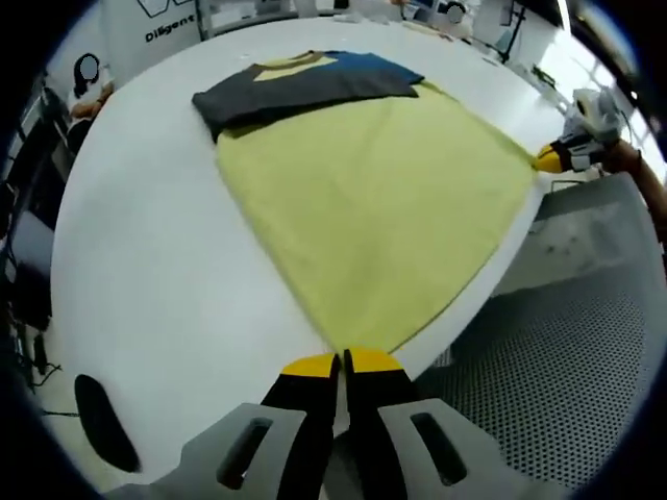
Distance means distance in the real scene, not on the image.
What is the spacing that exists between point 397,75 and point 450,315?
14.02 inches

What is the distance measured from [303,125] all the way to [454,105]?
249 millimetres

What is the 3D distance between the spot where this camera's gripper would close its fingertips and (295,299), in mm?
32

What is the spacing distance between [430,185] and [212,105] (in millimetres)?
264

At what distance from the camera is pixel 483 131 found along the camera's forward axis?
23.8 cm

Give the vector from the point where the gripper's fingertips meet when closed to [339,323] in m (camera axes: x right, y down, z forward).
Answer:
(0.003, -0.006, 0.004)

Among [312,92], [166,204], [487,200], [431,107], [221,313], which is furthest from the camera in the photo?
[431,107]

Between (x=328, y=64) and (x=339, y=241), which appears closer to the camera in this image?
(x=339, y=241)

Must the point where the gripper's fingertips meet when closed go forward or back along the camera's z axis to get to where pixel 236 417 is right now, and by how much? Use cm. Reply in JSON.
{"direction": "back", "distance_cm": 7.5}

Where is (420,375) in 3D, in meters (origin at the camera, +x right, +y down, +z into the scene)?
(0.055, 0.084, 0.123)

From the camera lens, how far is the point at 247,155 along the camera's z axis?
17.5cm

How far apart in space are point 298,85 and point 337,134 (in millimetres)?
115

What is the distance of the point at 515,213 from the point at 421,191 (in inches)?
4.82

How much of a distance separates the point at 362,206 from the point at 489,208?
0.429 ft

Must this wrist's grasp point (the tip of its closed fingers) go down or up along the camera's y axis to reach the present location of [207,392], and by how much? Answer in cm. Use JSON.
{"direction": "down", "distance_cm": 4.1}

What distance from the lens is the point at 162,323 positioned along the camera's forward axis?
4.50 inches

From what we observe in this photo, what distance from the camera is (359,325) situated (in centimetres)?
12.9

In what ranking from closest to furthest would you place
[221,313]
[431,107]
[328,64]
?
[221,313], [431,107], [328,64]

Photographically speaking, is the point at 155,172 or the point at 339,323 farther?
the point at 155,172

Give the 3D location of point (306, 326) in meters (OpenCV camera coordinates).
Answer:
(-0.019, 0.046, 0.127)

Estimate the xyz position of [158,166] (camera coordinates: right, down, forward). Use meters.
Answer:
(-0.195, -0.091, 0.168)

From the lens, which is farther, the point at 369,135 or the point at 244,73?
the point at 244,73

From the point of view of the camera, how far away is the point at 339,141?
0.618ft

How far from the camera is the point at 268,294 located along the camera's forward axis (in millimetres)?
132

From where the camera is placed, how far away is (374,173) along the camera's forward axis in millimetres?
176

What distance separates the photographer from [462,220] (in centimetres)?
16.7

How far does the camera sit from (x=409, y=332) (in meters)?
0.13
